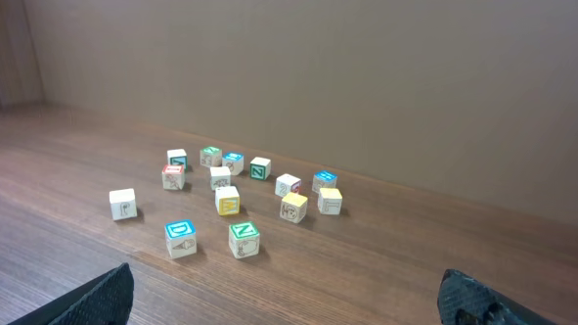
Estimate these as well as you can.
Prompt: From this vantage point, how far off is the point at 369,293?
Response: 0.345 metres

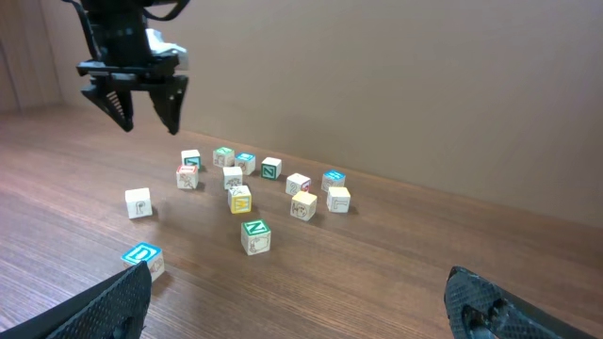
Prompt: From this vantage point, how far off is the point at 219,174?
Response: 0.570 metres

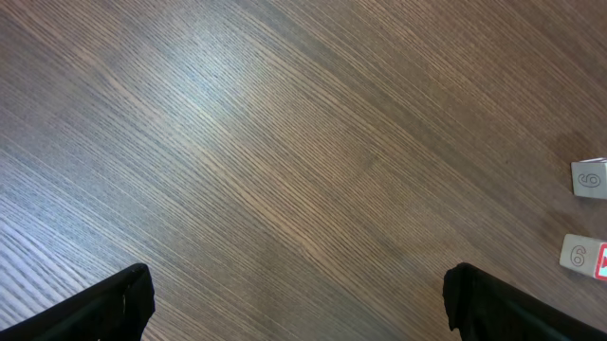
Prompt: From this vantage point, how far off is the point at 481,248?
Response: 0.265 metres

